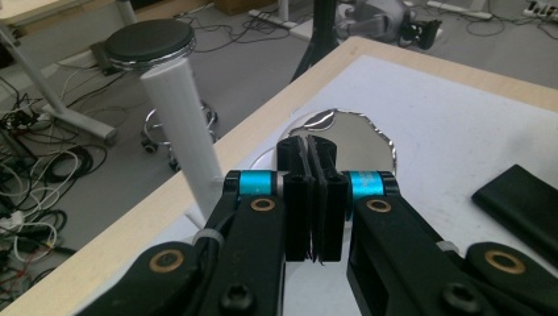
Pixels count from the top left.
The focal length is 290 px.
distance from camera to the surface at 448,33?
198.8 centimeters
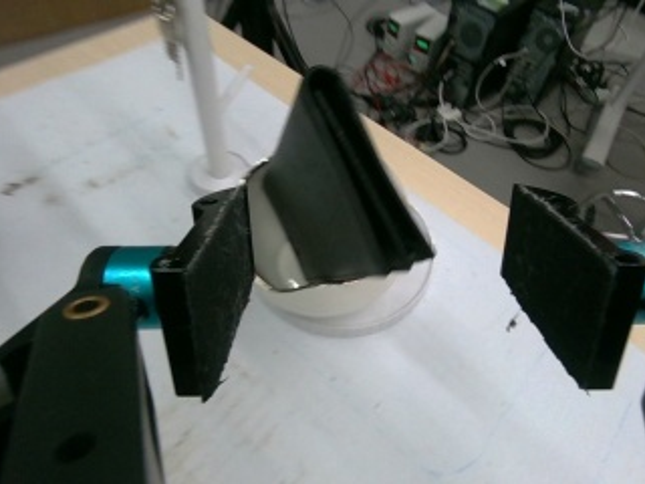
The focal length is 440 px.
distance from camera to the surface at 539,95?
156.8 centimeters
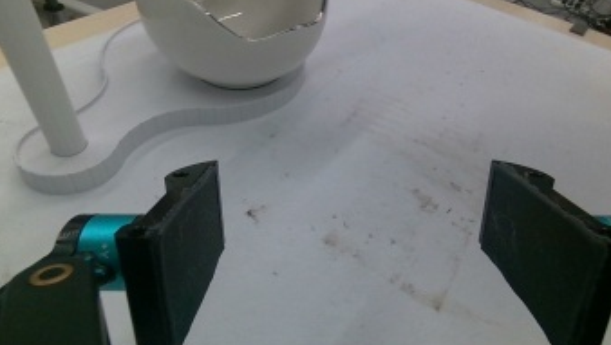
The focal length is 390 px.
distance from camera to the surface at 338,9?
47.4 centimeters
